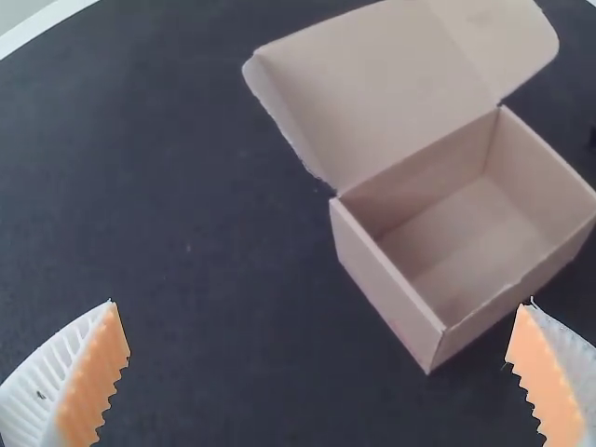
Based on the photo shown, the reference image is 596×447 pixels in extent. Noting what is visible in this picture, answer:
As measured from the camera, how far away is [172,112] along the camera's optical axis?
21.95 inches

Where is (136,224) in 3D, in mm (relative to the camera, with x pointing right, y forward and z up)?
(-181, 475, 8)

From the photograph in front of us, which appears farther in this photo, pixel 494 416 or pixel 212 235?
pixel 212 235

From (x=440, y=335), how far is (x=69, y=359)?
0.798ft

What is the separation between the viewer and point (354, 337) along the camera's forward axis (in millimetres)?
398

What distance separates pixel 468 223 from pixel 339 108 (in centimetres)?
16.3

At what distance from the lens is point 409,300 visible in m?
0.322

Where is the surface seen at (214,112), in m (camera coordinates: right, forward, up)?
(-0.119, 0.549, 0.134)

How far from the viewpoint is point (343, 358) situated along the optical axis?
389 mm

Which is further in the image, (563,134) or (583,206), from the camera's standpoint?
(563,134)

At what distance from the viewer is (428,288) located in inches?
16.29

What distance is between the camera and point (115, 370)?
0.386 ft

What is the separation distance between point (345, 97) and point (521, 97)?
0.266 metres

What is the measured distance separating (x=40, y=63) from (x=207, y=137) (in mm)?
407

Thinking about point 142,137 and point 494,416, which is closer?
point 494,416

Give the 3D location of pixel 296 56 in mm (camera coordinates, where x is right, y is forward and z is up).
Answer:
(-19, 365, 132)

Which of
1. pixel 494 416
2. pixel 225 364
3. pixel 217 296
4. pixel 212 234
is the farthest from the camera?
pixel 212 234

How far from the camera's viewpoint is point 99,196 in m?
0.500

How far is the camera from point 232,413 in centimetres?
37.1

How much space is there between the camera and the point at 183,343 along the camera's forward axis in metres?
0.406

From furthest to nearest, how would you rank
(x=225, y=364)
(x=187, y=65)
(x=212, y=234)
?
1. (x=187, y=65)
2. (x=212, y=234)
3. (x=225, y=364)

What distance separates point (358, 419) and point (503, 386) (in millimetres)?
116

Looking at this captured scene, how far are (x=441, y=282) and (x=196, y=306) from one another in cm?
20.6
